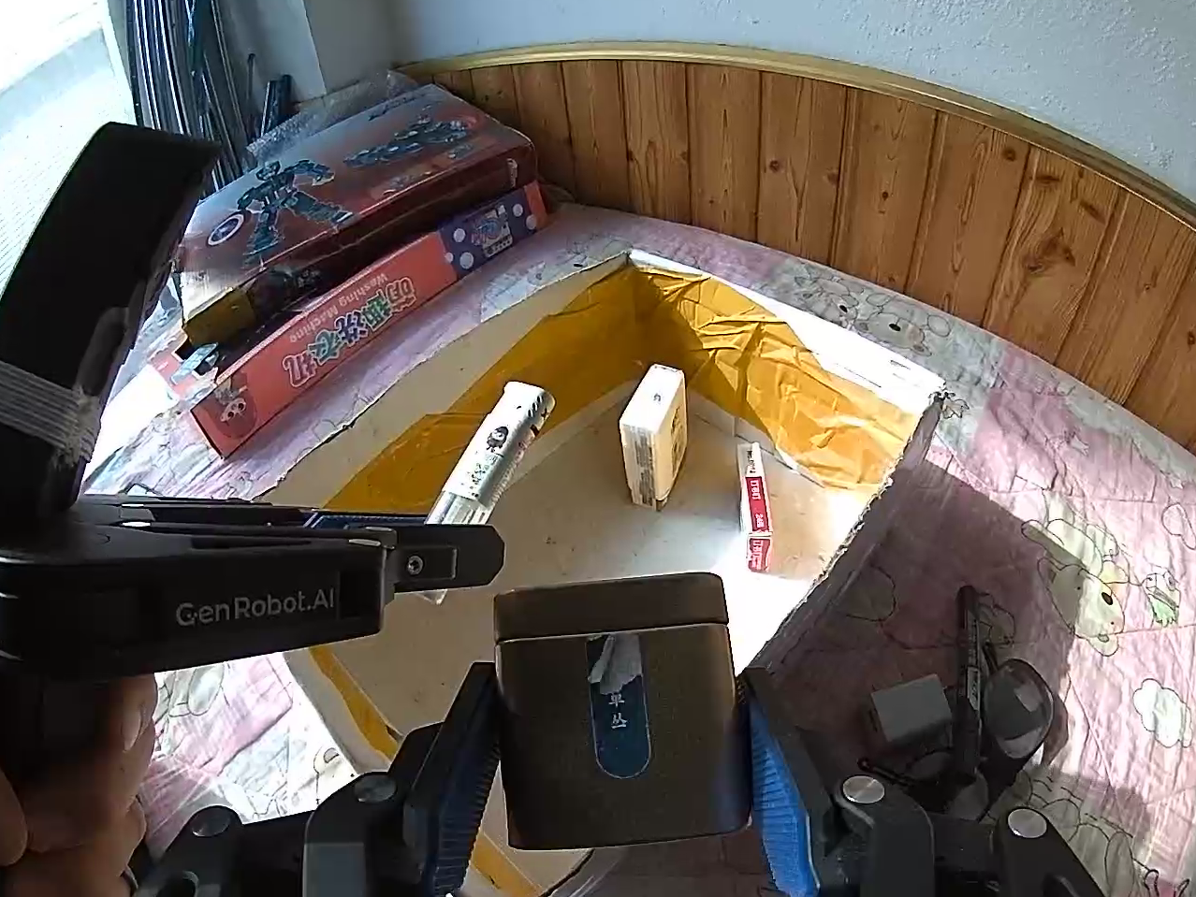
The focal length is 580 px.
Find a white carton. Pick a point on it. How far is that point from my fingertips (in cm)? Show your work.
Where the fingertips would meet: pixel (622, 689), depth ≈ 12.9 cm
White carton: pixel (653, 434), depth ≈ 31.4 cm
Forward = object depth − fingertip depth = 31.4 − 12.9 = 18.5 cm
Right of the fingertips ≈ 1.8 cm
Down from the fingertips ≈ -9.0 cm
Total distance = √(forward² + right² + down²) = √(18.5² + 1.8² + (-9.0)²) = 20.7 cm
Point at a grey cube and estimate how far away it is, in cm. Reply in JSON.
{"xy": [910, 705], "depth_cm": 25.8}
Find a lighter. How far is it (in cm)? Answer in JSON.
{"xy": [491, 449], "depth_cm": 18.6}
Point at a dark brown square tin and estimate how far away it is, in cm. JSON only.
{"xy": [613, 616], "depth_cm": 10.8}
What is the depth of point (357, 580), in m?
0.103
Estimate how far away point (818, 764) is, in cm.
8.1
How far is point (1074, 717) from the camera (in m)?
0.251
